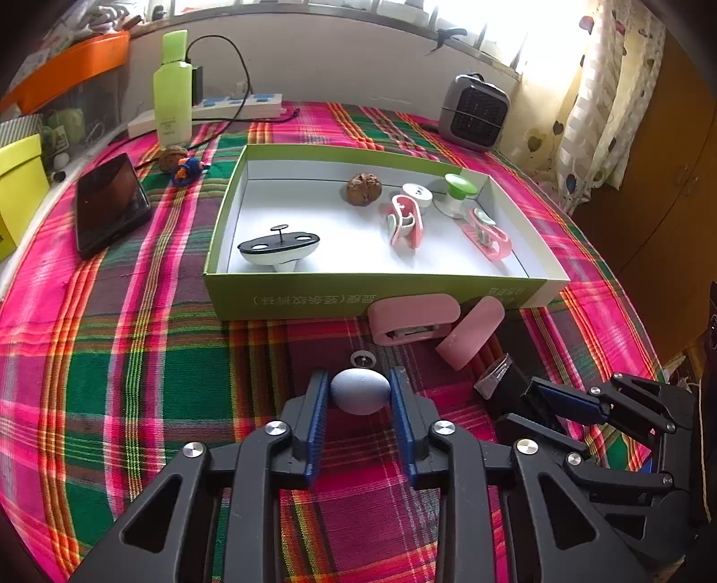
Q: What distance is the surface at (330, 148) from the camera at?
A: I'd estimate 20.2 cm.
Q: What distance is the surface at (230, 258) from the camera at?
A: I'd estimate 15.4 cm.
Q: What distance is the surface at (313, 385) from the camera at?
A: I'd estimate 10.3 cm.
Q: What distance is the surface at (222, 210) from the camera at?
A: I'd estimate 13.2 cm.
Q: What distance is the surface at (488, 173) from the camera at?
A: I'd estimate 35.2 cm.
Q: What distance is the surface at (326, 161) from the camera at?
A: I'd estimate 21.1 cm.
